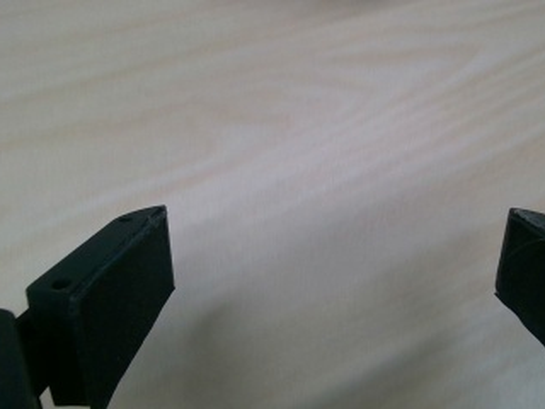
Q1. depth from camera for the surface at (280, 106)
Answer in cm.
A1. Roughly 15.3 cm

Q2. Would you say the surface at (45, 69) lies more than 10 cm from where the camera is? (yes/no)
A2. Yes

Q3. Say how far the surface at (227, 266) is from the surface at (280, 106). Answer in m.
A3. Roughly 0.070 m

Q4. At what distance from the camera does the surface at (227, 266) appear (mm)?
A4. Roughly 122 mm

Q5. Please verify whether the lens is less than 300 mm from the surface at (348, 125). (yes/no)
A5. Yes

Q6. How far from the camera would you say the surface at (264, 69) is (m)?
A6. Roughly 0.163 m

